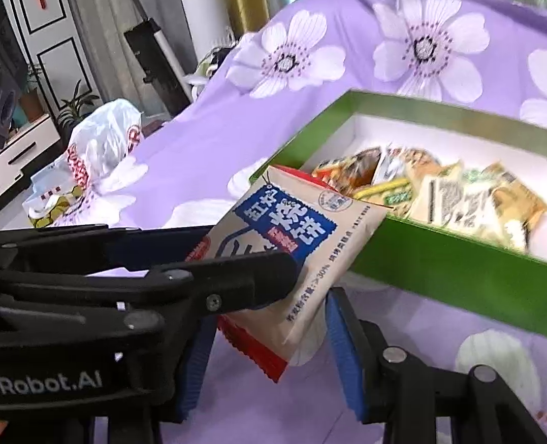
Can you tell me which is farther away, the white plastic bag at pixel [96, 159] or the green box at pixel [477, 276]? The white plastic bag
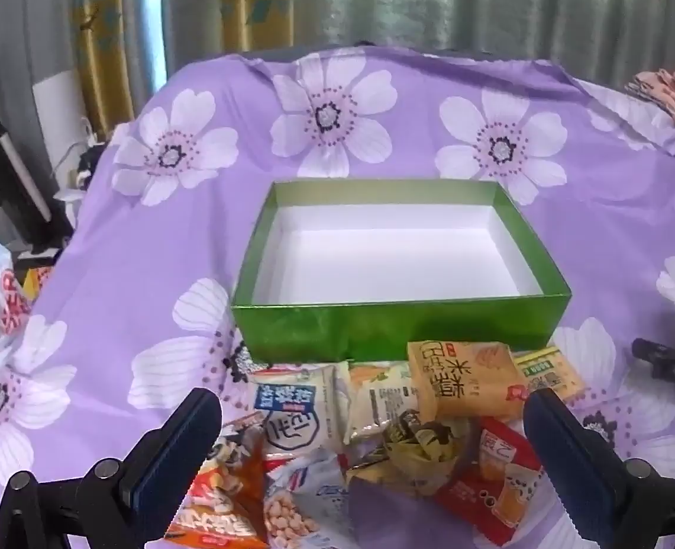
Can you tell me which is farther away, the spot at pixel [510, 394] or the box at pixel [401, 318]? The box at pixel [401, 318]
